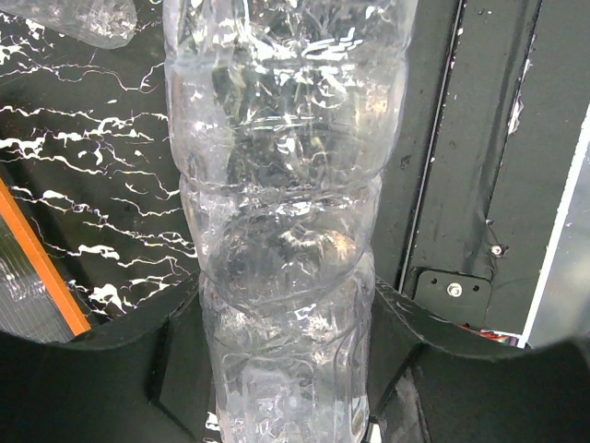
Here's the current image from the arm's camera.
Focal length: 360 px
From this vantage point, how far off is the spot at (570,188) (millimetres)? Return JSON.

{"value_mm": 324}

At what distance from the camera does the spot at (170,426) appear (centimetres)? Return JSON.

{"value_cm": 8.3}

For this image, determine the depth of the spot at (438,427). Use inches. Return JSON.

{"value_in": 2.6}

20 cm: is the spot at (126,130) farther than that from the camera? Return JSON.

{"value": true}

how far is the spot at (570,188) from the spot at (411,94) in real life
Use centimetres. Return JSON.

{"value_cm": 16.8}

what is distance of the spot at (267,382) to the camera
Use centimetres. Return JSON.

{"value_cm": 9.9}

